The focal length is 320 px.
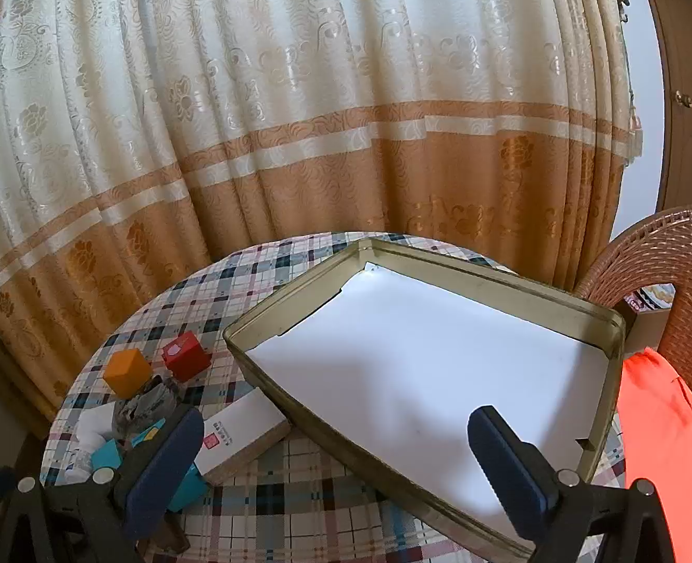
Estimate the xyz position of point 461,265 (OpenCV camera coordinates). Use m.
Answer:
(0.111, -0.017, 0.295)

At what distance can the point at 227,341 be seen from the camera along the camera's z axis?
0.854ft

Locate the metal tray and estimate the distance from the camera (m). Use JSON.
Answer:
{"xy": [608, 352], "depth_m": 0.199}

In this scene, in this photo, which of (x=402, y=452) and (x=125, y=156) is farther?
(x=125, y=156)

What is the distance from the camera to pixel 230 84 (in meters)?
0.406

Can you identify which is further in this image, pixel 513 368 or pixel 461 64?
pixel 461 64

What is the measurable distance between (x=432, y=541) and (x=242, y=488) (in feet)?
0.454

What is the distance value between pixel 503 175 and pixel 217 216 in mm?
589

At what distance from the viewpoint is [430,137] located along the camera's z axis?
561 mm

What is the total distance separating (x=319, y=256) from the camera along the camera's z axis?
44.3 cm

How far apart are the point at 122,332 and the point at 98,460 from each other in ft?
0.761

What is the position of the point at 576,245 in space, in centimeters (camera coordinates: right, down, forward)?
(53.3, -9.9, 59.9)

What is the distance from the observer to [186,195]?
0.491 m

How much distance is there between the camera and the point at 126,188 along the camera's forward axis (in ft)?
1.579

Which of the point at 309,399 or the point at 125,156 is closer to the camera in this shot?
the point at 309,399

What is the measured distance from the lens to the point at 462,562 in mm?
120

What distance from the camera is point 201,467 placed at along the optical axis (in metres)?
0.179

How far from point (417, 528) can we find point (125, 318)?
2.504 ft
